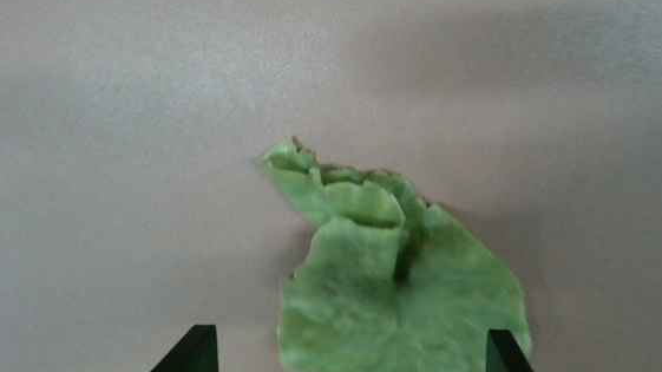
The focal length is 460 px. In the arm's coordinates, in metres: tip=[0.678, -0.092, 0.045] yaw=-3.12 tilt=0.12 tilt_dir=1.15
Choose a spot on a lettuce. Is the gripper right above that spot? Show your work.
Lettuce: pixel (395, 304)
Where the gripper would land: (363, 299)
Offset right in the picture ≈ 0.015 m
Offset up in the picture ≈ -0.003 m
Picture right, in the arm's axes = (cos(yaw), sin(yaw)) = (cos(-3.12), sin(-3.12)) = (-1.000, -0.022)
Picture up, in the arm's axes = (-sin(yaw), cos(yaw)) = (0.022, -1.000)
Move = offset right × picture right + offset up × picture up = 0.015 × (-1.000, -0.022) + (-0.003) × (0.022, -1.000) = (-0.015, 0.003) m
Goal = tip + move = (0.678, -0.092) + (-0.015, 0.003) = (0.663, -0.089) m
Length of the move = √((-0.015)² + 0.003²) = 0.015 m
Lined up (within 0.02 m)? 0.015 < 0.02, so yes
